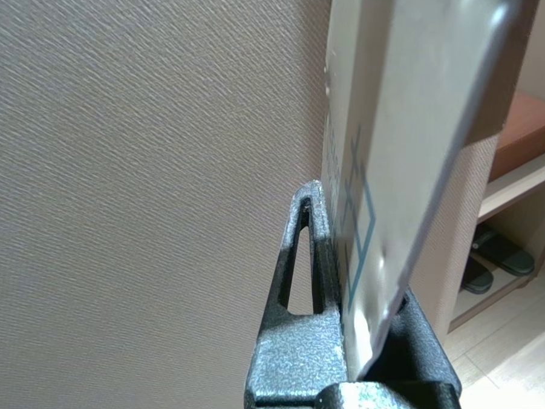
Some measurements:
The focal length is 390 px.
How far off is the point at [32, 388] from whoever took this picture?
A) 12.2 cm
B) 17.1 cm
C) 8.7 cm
B

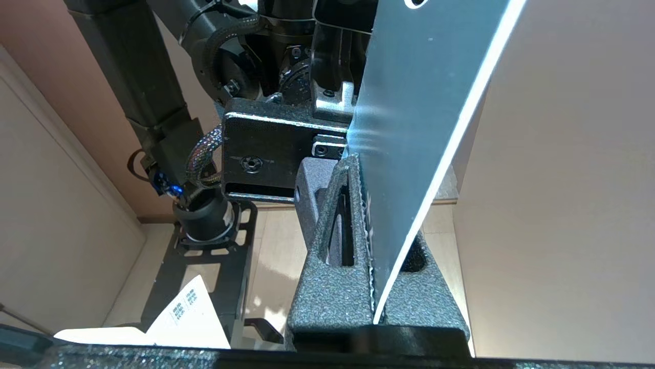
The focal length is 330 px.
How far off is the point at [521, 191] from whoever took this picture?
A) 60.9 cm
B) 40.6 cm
A

